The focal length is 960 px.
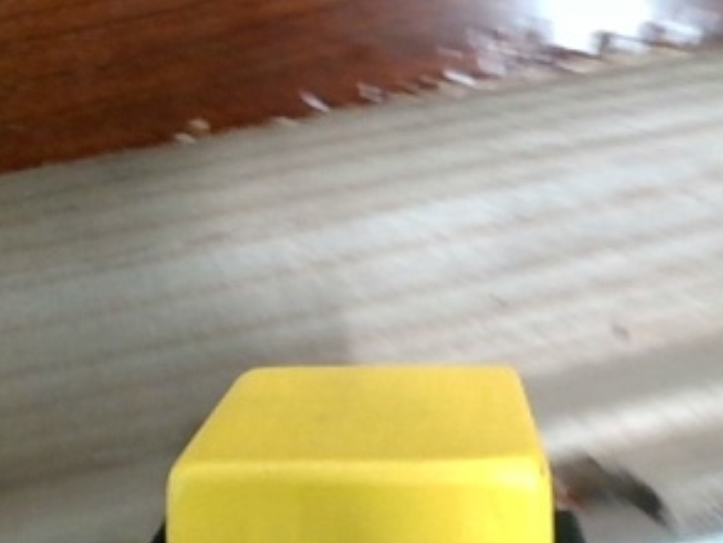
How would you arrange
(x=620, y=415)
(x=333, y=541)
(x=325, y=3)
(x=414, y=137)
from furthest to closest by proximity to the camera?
(x=414, y=137)
(x=620, y=415)
(x=325, y=3)
(x=333, y=541)

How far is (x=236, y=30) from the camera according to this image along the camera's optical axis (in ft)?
0.547

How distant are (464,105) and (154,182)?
8.4 centimetres

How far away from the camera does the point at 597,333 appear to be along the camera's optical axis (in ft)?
0.878

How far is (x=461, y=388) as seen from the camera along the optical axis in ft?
0.526

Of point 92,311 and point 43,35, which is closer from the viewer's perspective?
point 43,35

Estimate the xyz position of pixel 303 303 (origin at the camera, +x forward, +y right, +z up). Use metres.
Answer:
(0.263, -0.015, -0.008)

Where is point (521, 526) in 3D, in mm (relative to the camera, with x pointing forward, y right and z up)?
(127, 21, -33)

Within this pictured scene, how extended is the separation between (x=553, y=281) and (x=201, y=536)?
6.15 inches

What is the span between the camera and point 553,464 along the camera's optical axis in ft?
0.758

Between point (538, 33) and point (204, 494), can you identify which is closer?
point (204, 494)

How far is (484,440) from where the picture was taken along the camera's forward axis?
0.135m

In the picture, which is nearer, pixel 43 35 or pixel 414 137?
pixel 43 35

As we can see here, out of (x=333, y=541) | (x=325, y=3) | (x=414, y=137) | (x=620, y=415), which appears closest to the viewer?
(x=333, y=541)

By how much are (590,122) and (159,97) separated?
0.432 feet

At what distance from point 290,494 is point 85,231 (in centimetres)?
14.9

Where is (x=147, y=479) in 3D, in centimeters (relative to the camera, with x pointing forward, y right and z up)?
(25.5, -5.4, -5.3)

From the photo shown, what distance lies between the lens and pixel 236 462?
131mm

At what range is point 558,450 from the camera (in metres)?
0.232

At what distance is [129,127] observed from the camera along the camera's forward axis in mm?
169

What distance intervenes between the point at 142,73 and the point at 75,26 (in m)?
0.014

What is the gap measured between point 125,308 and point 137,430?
0.110 ft

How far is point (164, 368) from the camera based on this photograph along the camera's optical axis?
26.6cm
